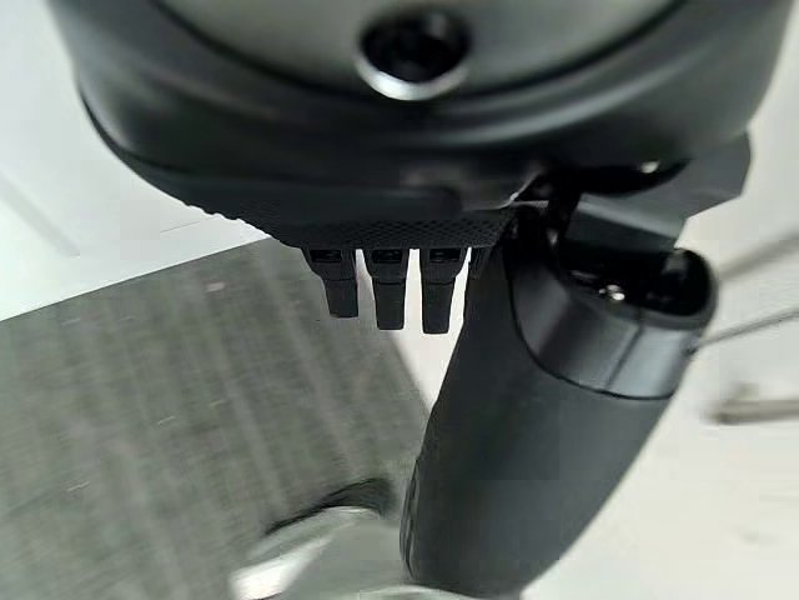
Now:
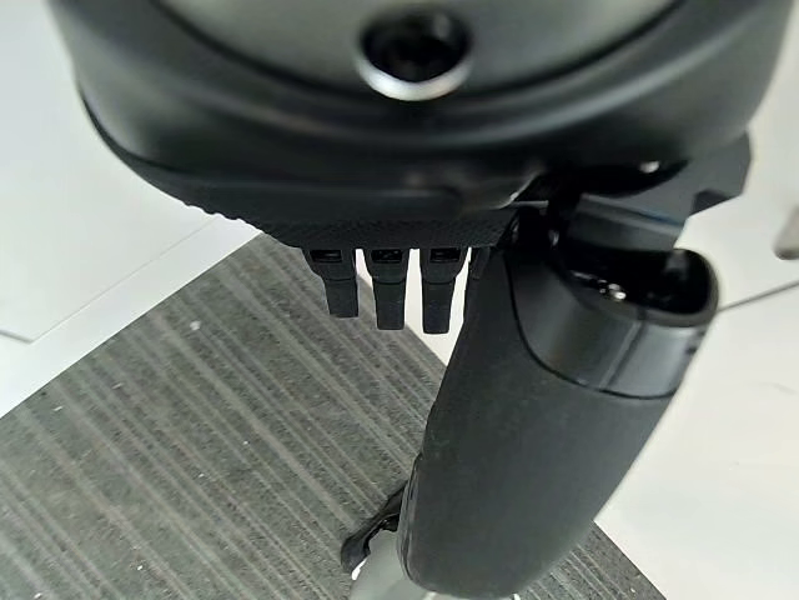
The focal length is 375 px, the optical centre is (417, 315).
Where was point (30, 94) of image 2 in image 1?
hidden
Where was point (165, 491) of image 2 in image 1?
[128, 424]
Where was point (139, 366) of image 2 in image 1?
[148, 307]
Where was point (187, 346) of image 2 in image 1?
[195, 303]
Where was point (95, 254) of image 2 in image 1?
[146, 198]
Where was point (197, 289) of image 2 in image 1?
[222, 257]
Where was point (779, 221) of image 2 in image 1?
hidden
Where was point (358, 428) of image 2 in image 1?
[319, 424]
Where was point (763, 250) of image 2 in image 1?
hidden
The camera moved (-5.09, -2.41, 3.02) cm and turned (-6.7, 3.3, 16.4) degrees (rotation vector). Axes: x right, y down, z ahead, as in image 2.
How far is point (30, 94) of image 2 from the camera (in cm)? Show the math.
In image 1: hidden, so can't triangulate
Depth ~ 22.4 cm
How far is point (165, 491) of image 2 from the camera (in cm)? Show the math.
In image 1: (128, 424)
Lens distortion: small
With the camera's turn undone = (128, 424) rotated by (6.7, -3.3, -16.4) degrees = (142, 462)
Parallax in y = 462 - 491 = -29 px
Pixels from centre = 462 - 315 = 147 px
Depth = (focal length * move down - pixels from centre * move ahead) / parallax = (375 * (-2.41) - 147 * 3.02) / (-29) = (-903.75 - 443.94) / (-29) = -1347.69 / (-29) = 46.5 cm
